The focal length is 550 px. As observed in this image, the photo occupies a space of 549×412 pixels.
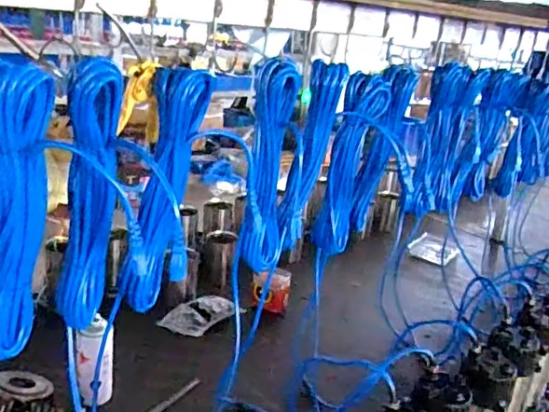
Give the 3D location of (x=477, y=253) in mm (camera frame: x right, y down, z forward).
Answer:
(665, 154, 1778)

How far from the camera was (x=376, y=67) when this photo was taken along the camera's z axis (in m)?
1.03

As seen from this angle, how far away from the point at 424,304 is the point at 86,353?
0.94 meters

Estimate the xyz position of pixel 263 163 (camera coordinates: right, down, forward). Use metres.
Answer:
(-0.017, -0.067, 0.870)

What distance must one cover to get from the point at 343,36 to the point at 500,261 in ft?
3.81

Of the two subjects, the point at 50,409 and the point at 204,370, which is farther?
the point at 204,370

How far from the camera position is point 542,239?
1.98 metres

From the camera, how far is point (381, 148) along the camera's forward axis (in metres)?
1.02

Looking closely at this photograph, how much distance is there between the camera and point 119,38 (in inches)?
27.06

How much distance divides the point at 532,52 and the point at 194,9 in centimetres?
107.4

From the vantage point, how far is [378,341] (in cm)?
130.7

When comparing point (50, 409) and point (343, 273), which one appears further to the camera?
point (343, 273)

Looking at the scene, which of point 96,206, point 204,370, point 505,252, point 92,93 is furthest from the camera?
point 505,252

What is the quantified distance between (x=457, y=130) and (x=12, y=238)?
0.95 metres

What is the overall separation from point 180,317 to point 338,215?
0.50 metres

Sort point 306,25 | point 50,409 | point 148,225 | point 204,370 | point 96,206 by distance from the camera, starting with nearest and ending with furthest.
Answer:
1. point 96,206
2. point 148,225
3. point 306,25
4. point 50,409
5. point 204,370

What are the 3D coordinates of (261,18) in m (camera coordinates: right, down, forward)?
(-0.019, -0.281, 0.829)

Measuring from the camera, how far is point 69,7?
0.65 metres

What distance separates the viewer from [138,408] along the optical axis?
1.06 m

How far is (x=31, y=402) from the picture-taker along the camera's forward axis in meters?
0.99

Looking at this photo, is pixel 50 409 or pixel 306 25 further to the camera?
pixel 50 409

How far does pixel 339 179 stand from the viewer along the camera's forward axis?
1.01 metres

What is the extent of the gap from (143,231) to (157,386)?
0.47 meters
